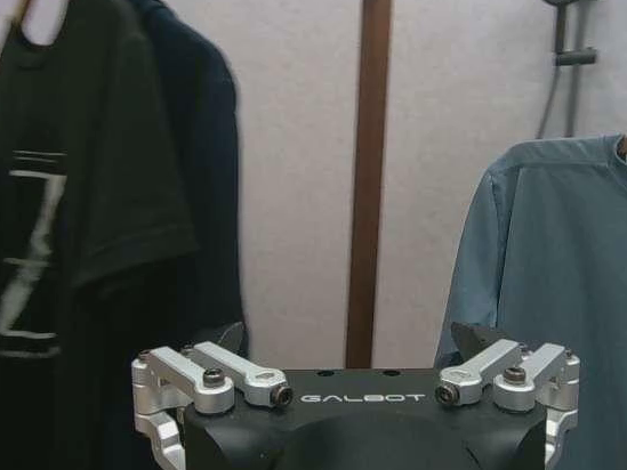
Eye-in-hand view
What's the spatial distance between the surface at (528, 40) and the surface at (412, 234)?
1. 0.50m
2. 0.23m

1.

What's the spatial distance between the surface at (322, 53) and the surface at (335, 327)?
1. 0.36m
2. 0.83m
3. 0.54m

2.

What's the spatial distance between the surface at (320, 242) and the surface at (600, 108)?
1. 1.13m
2. 0.79m

2.

Relative to the camera, is the surface at (412, 234) nearer than the surface at (335, 327)?
1. Yes
2. No

1.

Which one is more distant from the lens: the surface at (320, 242) or the surface at (600, 108)?
1. the surface at (600, 108)
2. the surface at (320, 242)

2.

